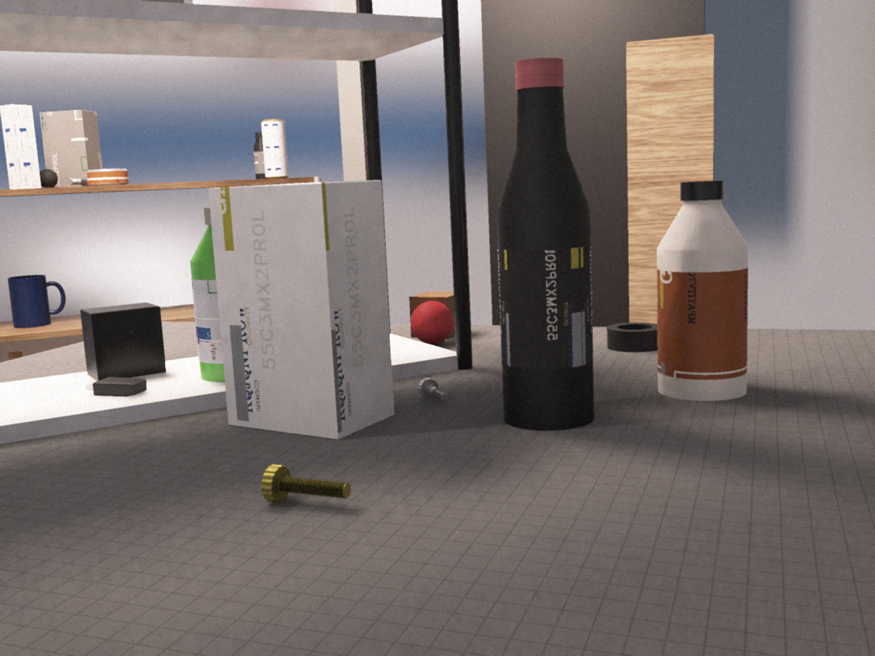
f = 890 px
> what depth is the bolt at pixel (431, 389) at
0.658 metres.
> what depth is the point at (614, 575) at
0.359 metres.
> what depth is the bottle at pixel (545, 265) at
0.551 metres.
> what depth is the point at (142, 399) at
0.654 metres.
